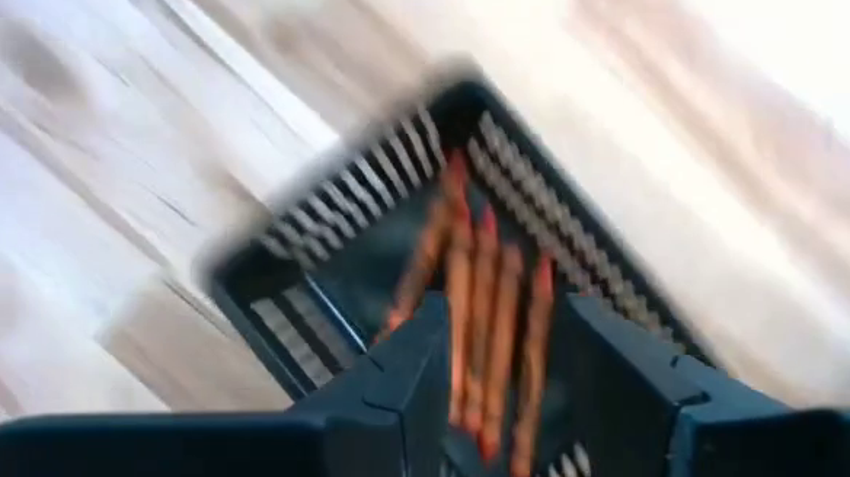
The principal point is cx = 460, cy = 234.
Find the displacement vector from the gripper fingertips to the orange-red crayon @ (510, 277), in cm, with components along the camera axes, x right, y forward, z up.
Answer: (0.7, 9.1, 0.0)
